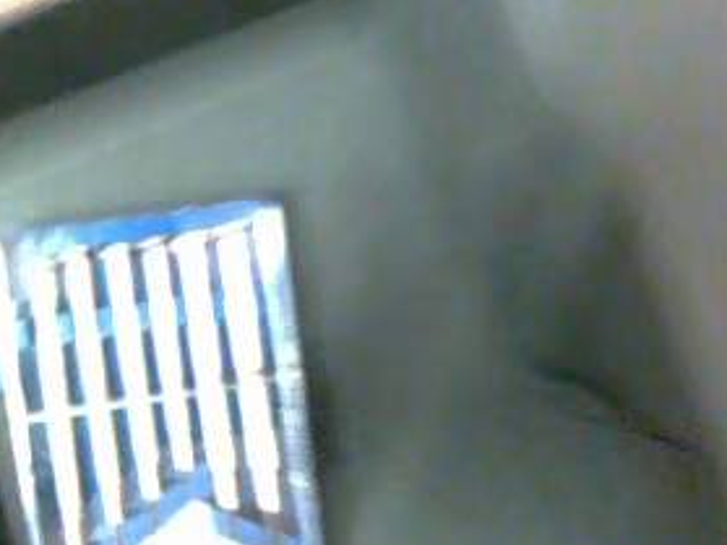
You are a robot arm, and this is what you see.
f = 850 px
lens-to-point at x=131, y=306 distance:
8.6 inches.
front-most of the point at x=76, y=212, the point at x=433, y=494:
The point at x=76, y=212.
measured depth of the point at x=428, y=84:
8.7 inches.
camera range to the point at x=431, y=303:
9.5 inches.
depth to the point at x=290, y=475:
9.2 inches.
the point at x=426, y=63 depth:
8.6 inches.
